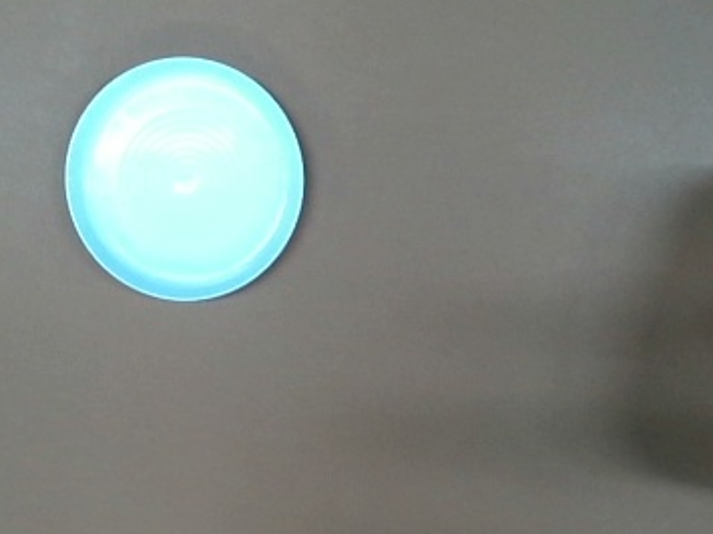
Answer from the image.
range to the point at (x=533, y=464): 64.9 centimeters
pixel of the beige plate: can't see any beige plate
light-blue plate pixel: (x=185, y=181)
